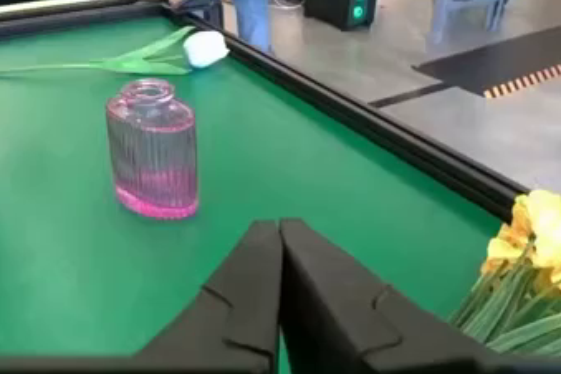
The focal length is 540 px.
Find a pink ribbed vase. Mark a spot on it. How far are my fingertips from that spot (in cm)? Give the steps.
Where the fingertips would meet: at (273, 250), depth ≈ 10.9 cm
Pink ribbed vase: at (149, 116), depth ≈ 33.6 cm
Forward = object depth − fingertip depth = 33.6 − 10.9 = 22.7 cm
Right of the fingertips ≈ -5.6 cm
Down from the fingertips ≈ -4.5 cm
Distance = √(forward² + right² + down²) = √(22.7² + (-5.6)² + (-4.5)²) = 23.8 cm
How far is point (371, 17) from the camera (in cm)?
368.7
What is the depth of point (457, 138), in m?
2.301
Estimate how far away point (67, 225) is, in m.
0.348
